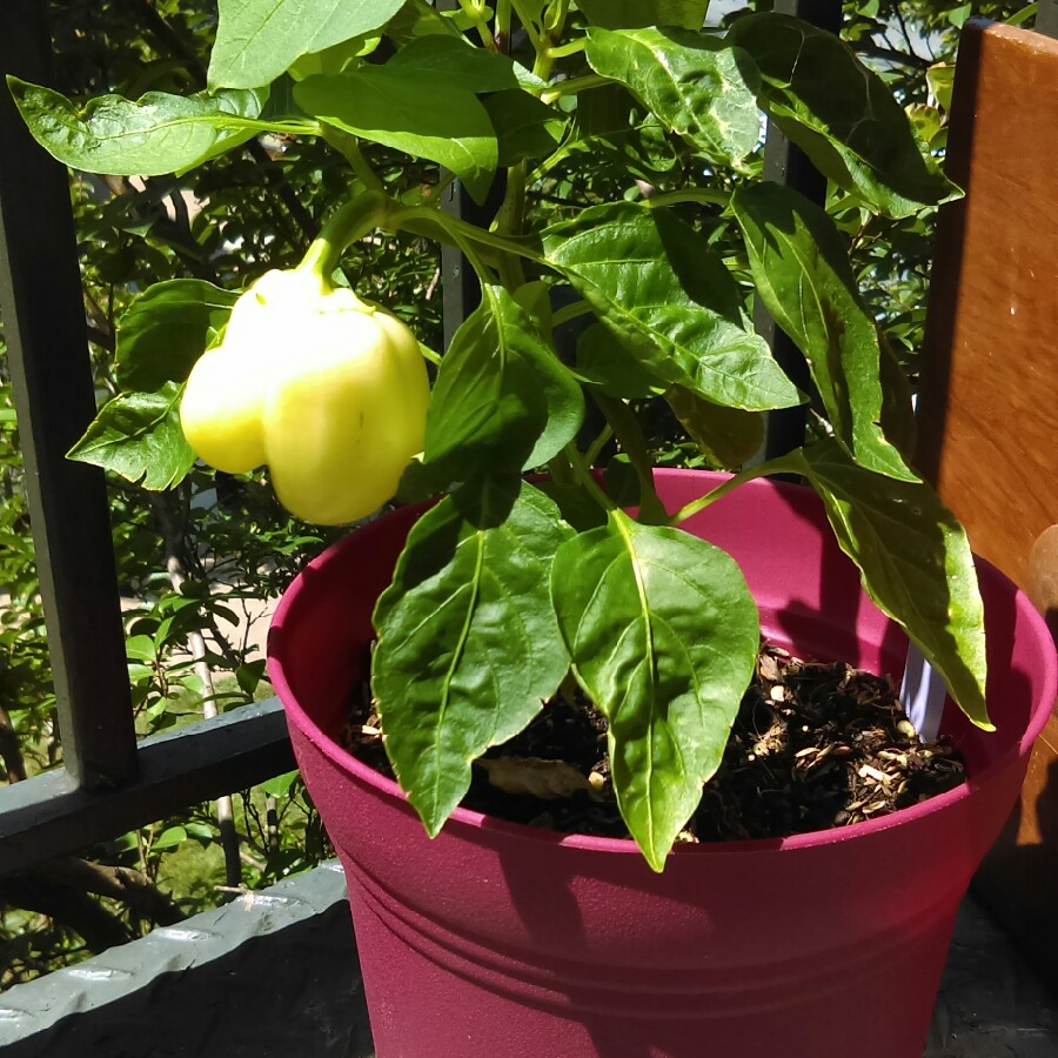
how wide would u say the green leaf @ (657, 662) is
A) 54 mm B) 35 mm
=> A
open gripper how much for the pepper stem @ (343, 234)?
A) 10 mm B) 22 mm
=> A
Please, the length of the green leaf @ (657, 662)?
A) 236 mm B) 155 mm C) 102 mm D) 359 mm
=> C
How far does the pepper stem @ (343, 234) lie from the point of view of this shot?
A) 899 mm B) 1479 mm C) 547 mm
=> C
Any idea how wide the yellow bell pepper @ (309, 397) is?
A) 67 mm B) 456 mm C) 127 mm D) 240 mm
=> A
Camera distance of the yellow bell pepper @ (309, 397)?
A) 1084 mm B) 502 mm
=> B
